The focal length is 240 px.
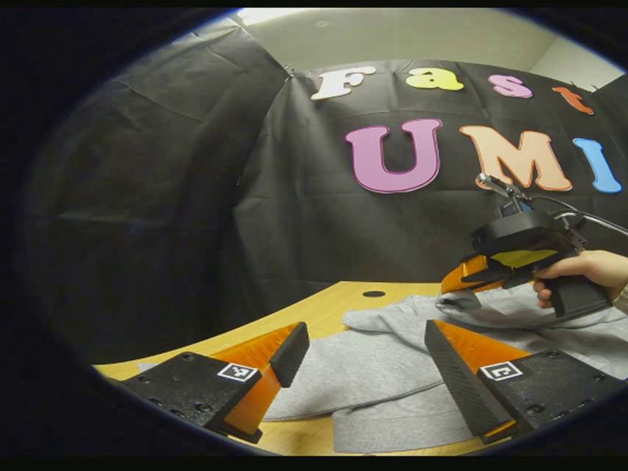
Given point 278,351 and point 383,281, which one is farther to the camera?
point 383,281

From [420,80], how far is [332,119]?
47.2 cm

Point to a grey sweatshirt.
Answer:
[370, 364]

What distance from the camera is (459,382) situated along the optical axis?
7.0cm

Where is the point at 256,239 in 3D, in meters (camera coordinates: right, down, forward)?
(-0.217, 0.018, 0.854)

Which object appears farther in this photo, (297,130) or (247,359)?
(297,130)

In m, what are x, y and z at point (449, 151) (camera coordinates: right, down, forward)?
(0.457, -0.346, 0.670)

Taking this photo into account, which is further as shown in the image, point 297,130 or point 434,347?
point 297,130

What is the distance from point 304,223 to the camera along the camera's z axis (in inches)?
33.59

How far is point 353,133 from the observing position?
799mm

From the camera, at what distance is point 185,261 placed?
0.629 m

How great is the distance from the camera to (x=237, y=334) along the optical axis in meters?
0.277

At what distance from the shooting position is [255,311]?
0.849 m

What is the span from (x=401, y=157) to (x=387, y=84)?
44.6 cm

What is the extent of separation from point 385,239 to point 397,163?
0.998 feet

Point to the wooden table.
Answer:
[333, 309]

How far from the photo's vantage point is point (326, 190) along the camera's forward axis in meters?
0.821

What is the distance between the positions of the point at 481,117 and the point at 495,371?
100.5 cm

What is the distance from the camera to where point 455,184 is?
66.2 cm
